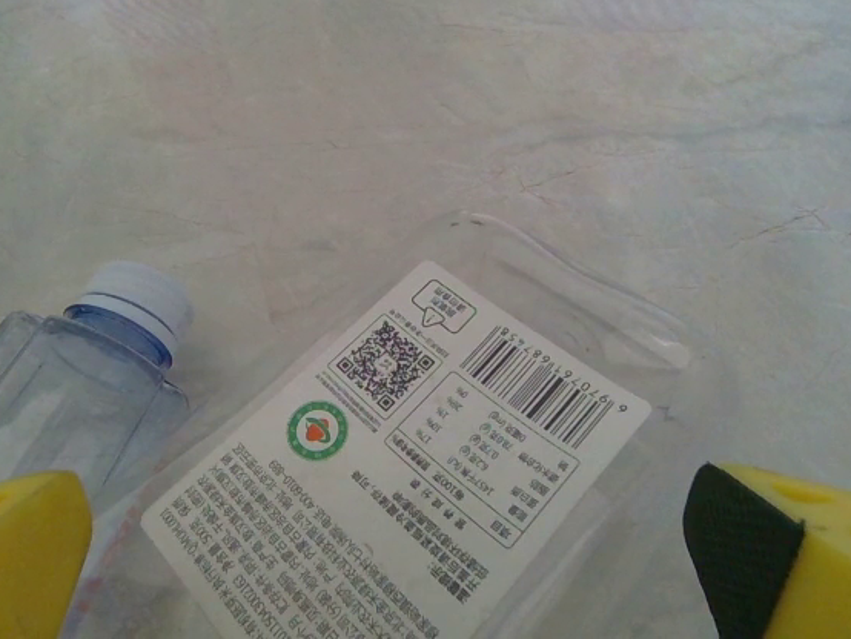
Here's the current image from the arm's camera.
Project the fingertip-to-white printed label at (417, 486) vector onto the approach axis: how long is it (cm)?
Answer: Close to 1.7 cm.
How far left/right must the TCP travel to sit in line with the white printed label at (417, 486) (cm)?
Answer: About 0.6 cm right, I think.
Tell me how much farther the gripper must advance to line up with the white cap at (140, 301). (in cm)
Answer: The white cap at (140, 301) is 7.9 cm ahead.
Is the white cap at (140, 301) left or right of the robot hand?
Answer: left
